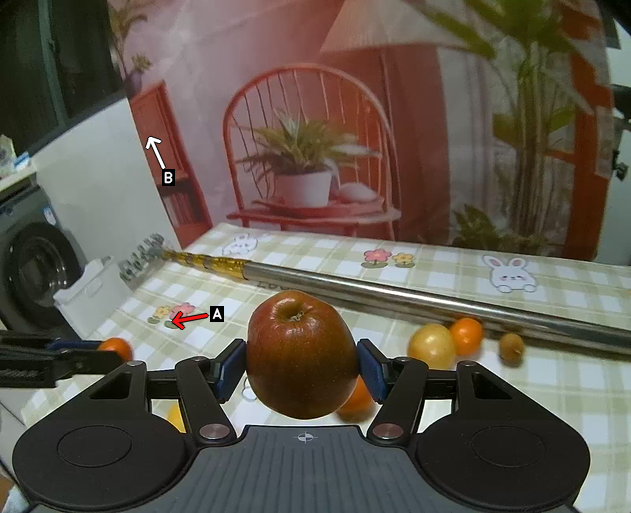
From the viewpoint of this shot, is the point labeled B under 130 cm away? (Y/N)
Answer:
Y
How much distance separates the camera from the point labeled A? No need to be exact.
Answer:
It's roughly 39 cm from the lens.
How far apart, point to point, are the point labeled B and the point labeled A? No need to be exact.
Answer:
Roughly 63 cm.
